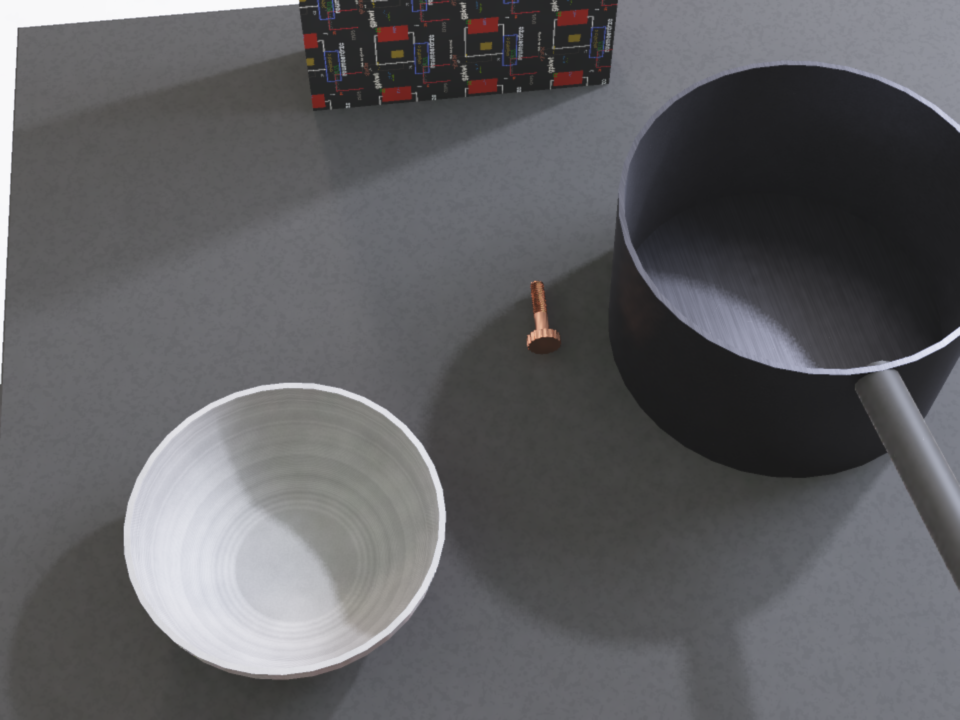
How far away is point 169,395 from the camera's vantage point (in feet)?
2.894

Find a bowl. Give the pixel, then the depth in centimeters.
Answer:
(285,530), 83.5 centimeters

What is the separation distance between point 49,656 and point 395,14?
41.1 cm

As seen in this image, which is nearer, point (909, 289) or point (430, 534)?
point (430, 534)

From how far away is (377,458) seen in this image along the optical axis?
83.1 cm

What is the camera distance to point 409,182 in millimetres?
960

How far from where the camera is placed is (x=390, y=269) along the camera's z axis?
0.927 m

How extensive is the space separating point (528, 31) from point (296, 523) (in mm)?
332

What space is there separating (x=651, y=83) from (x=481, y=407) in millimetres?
261

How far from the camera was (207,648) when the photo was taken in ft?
2.537

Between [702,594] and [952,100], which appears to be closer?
[702,594]

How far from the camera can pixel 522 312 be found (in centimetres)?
91.1

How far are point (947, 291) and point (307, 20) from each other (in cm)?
40.0

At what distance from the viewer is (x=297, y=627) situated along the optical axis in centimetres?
80.6

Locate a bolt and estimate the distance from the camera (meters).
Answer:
(542, 333), 0.882 meters

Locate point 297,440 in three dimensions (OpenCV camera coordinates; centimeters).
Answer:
(-9.7, 4.3, 84.1)

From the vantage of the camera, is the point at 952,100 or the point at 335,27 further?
the point at 952,100

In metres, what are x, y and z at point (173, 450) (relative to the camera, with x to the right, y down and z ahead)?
(-0.157, 0.046, 0.808)

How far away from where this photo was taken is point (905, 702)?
2.594 feet
